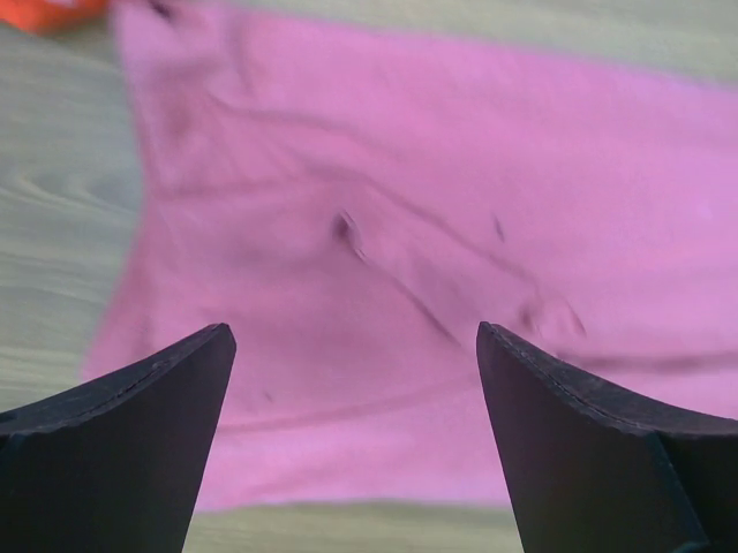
Camera view: the orange t-shirt @ (35, 22) left or right of the gripper? -> Left.
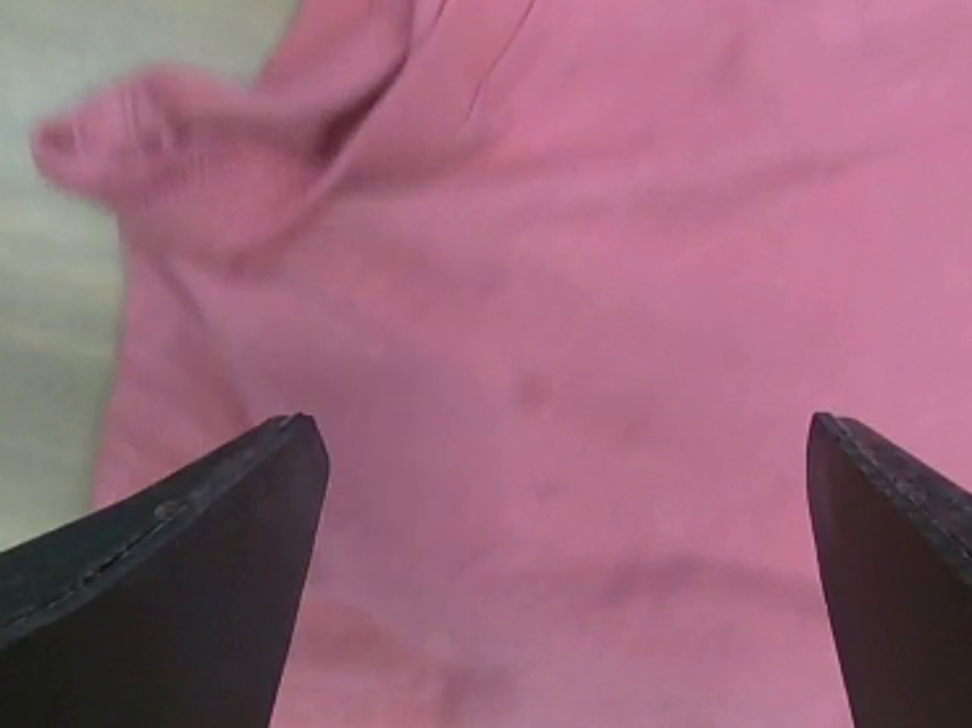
Camera view: the pink t-shirt @ (931, 59) left or right of the gripper? -> Right.
